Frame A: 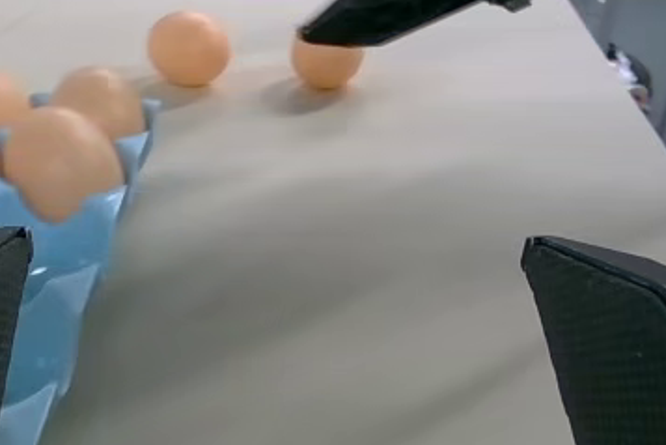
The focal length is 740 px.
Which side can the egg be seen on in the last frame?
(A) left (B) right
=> (A)
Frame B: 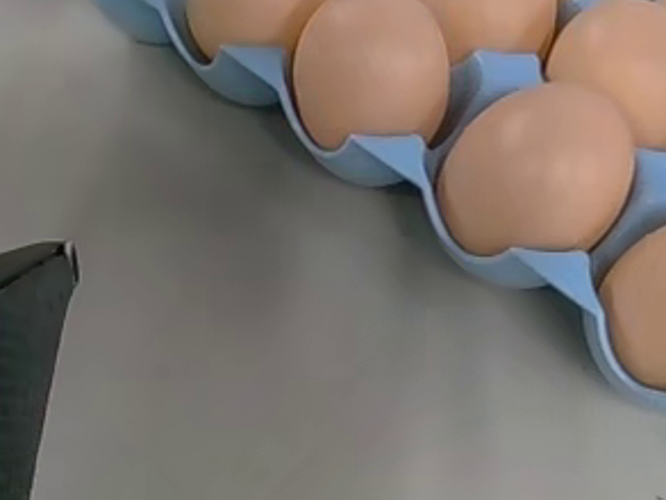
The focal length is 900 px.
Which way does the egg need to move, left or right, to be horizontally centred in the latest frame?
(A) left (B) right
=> (A)
